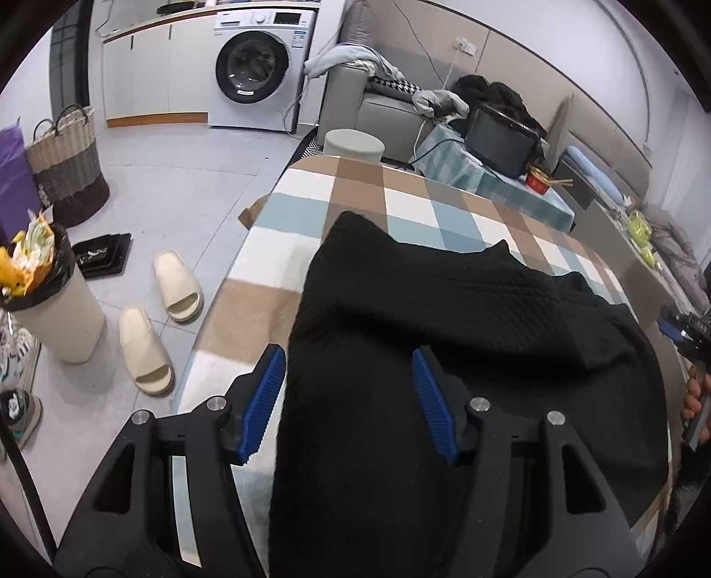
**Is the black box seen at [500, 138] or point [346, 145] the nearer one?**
the black box seen at [500, 138]

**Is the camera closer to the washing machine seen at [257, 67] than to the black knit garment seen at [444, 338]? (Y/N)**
N

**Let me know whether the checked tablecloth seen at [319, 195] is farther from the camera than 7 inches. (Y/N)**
Y

